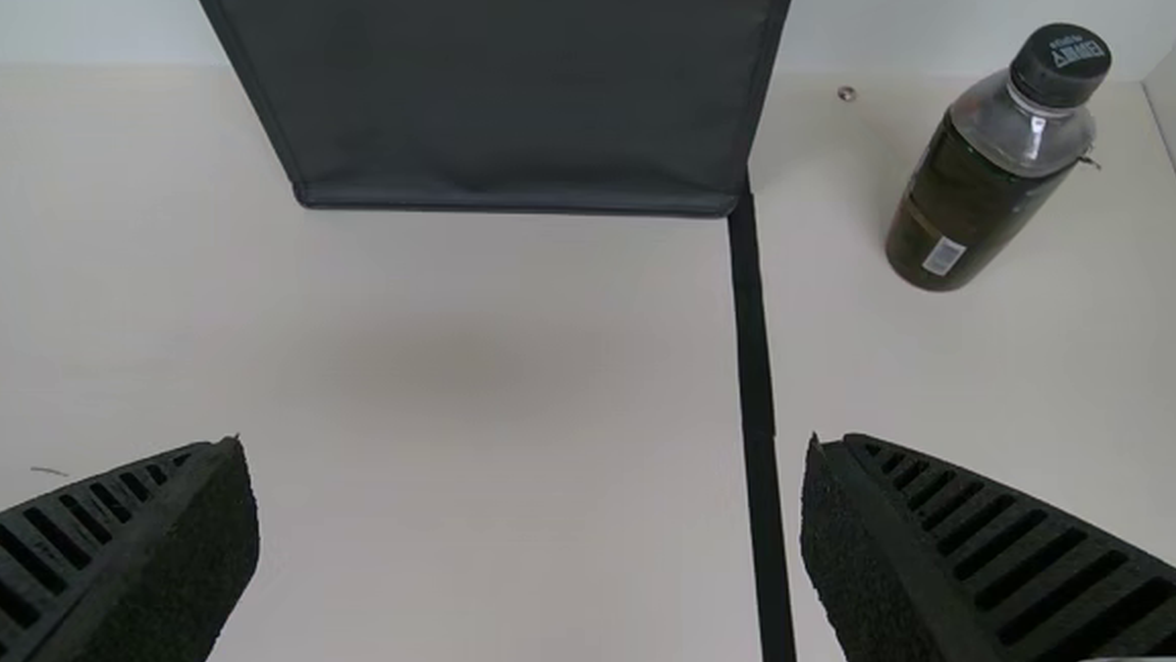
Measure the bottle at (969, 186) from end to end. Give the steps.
Real size ≈ 16.5 cm
Endpoints: (897, 269), (1099, 37)
Apparent size = √((1099 - 897)² + (269 - 37)²) = 308 px
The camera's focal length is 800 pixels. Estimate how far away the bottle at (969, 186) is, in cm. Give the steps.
Depth = focal length · real size / apparent size = 800 · 16.5 / 308 = 42.9 cm
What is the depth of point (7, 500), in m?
0.452
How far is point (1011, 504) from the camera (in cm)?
9.0
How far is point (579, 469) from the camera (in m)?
0.461
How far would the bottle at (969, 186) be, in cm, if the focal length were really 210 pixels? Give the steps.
Depth = focal length · real size / apparent size = 210 · 16.5 / 308 = 11.2 cm
